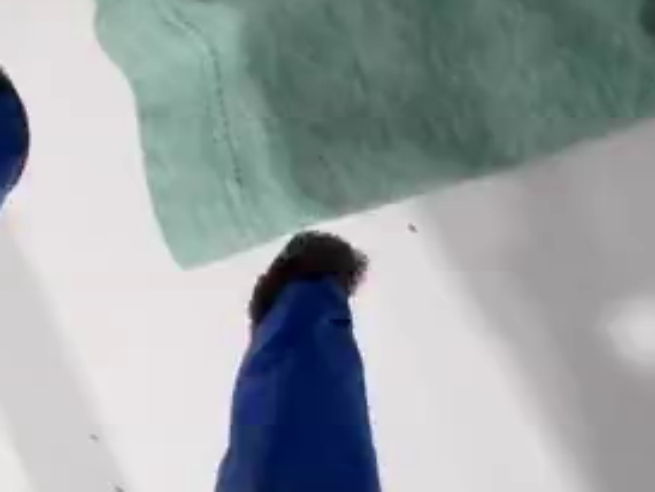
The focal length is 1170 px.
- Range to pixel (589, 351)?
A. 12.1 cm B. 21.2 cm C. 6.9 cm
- B.
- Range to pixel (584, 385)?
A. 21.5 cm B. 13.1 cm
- A.
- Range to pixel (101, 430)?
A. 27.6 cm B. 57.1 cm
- A.
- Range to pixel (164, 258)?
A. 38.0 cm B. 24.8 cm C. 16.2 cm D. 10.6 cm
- B.
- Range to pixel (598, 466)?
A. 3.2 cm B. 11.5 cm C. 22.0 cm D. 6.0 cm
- C.
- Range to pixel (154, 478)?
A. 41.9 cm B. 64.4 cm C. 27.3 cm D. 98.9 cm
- C.
